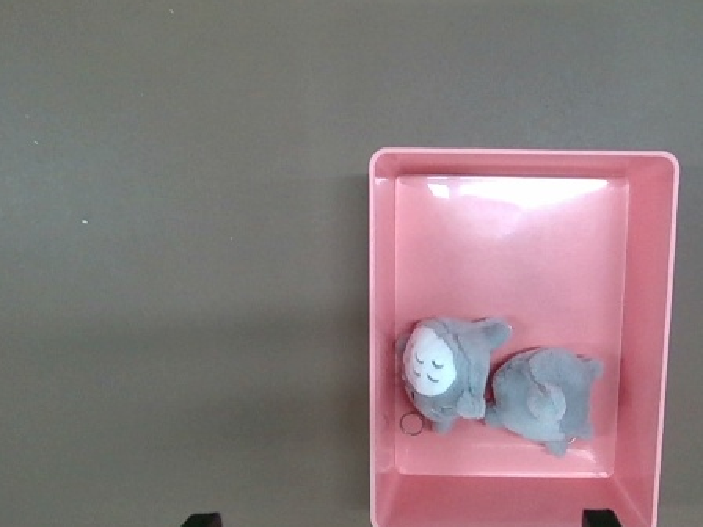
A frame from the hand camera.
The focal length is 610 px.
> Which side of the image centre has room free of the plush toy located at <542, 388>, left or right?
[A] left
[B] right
[A] left
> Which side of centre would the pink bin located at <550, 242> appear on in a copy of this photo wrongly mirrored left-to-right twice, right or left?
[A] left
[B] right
[B] right
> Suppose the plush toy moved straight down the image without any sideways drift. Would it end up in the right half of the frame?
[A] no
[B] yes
[B] yes
